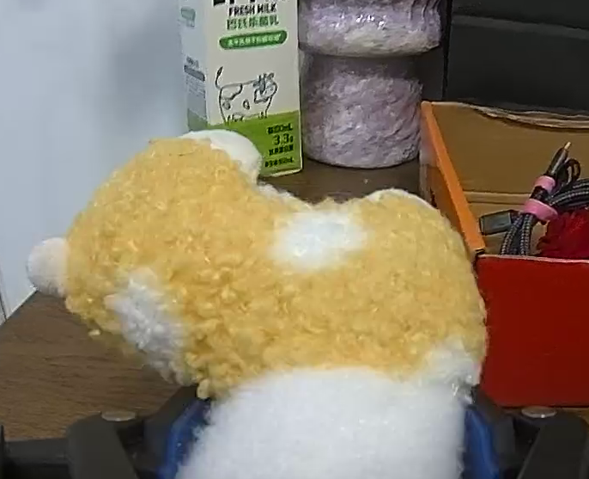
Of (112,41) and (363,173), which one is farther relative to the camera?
(112,41)

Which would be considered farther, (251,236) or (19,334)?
(19,334)

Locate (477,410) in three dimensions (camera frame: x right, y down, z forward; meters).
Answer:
(0.034, 0.033, 0.115)

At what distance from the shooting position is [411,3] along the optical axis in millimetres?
445

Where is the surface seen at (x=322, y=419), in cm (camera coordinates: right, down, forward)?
(0.5, 3.1, 10.6)

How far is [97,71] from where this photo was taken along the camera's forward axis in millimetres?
652

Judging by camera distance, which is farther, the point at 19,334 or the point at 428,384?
the point at 19,334

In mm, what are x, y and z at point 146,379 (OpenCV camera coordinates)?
(-66, 62, 274)

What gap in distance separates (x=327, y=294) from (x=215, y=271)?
0.022m

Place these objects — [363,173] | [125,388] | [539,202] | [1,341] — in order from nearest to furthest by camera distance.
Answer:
1. [125,388]
2. [1,341]
3. [539,202]
4. [363,173]

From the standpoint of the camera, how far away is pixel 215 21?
16.78 inches

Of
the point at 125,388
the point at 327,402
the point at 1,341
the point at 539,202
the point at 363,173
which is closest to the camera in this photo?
the point at 327,402

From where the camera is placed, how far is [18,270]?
0.800m

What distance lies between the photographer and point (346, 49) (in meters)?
0.454

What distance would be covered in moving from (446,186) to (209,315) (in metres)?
0.187

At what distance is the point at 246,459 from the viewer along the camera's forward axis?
4.07 inches

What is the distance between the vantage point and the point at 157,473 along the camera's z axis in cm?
9.8

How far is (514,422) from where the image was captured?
107 mm

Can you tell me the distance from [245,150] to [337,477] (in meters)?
0.083

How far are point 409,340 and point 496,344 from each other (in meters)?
0.129

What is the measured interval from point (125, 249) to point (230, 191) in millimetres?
26

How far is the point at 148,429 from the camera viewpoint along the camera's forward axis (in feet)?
0.355

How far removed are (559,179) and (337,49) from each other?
0.197 meters
